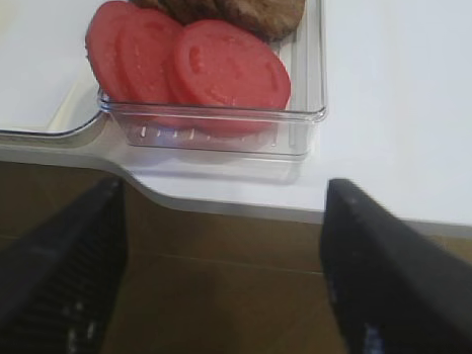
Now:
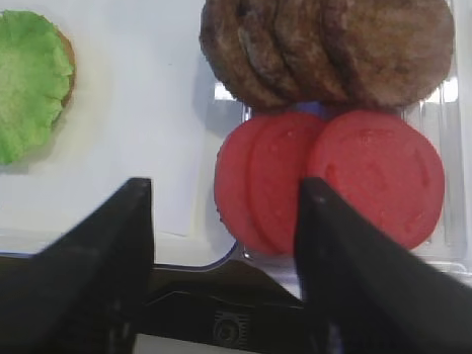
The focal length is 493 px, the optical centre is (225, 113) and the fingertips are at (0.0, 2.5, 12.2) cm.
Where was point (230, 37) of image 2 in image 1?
out of view
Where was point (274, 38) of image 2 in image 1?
out of view
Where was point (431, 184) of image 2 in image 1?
[280, 88]
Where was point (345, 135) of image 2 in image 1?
[211, 33]
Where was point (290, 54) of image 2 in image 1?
out of view
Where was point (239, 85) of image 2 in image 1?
out of view
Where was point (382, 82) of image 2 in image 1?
[245, 0]
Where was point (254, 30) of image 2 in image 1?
out of view
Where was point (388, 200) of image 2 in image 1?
[242, 86]
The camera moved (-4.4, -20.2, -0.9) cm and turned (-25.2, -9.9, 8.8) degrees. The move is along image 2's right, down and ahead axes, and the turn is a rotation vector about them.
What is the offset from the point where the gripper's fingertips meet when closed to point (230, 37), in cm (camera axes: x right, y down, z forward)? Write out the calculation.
Same point in image 1: out of view, so can't triangulate
Estimated depth ≈ 27.1 cm
Right of the camera = (x - centre x) × depth / focal length = (230 - 225) × 27.1 / 493 = 0.3 cm
Down from the camera = (y - centre y) × depth / focal length = (37 - 113) × 27.1 / 493 = -4.2 cm
Offset = (right, down, depth) - fingertips = (0.3, -4.2, 27.1) - (0.0, 2.5, 12.2) = (0.3, -6.7, 14.9) cm
If I closed now, would that point be between the fingertips? no
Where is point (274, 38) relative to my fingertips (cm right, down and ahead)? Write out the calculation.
Same point in image 1: out of view, so can't triangulate
Estimated depth ≈ 27.3 cm
Right of the camera = (x - centre x) × depth / focal length = (274 - 225) × 27.3 / 493 = 2.7 cm
Down from the camera = (y - centre y) × depth / focal length = (38 - 113) × 27.3 / 493 = -4.2 cm
Offset = (right, down, depth) - fingertips = (2.7, -4.2, 27.3) - (0.0, 2.5, 12.2) = (2.7, -6.7, 15.1) cm
If I closed now, would that point be between the fingertips? no
